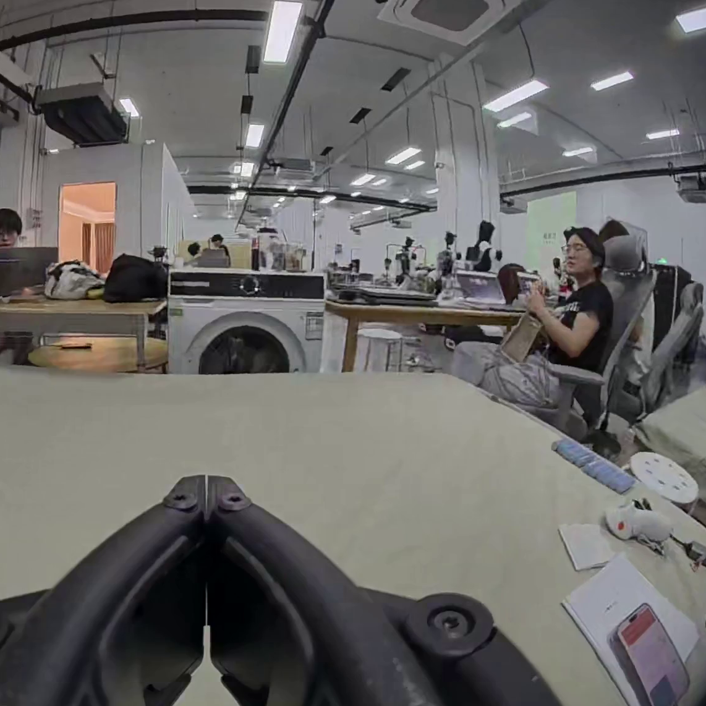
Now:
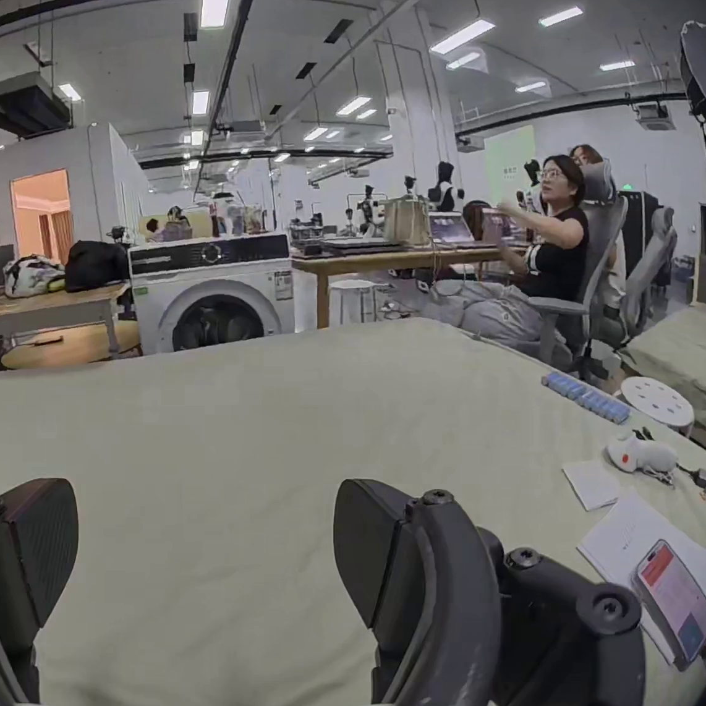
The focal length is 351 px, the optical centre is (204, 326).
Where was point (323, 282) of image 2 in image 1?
[352, 327]
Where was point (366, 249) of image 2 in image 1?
[399, 300]
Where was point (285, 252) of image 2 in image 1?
[320, 294]
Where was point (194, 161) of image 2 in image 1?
[241, 192]
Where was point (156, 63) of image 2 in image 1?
[215, 90]
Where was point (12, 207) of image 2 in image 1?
[58, 211]
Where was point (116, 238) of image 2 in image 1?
[157, 257]
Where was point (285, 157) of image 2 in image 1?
[330, 200]
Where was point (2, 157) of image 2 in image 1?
[55, 161]
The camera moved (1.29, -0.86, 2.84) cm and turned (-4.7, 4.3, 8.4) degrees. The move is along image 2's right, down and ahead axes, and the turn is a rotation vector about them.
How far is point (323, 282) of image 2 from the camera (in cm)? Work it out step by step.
In image 1: (352, 327)
Lens distortion: too large to triangulate
Depth by eye ≈ 128.5 cm
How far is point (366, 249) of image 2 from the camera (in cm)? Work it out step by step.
In image 1: (399, 300)
Lens distortion: too large to triangulate
Depth by eye ≈ 124.9 cm
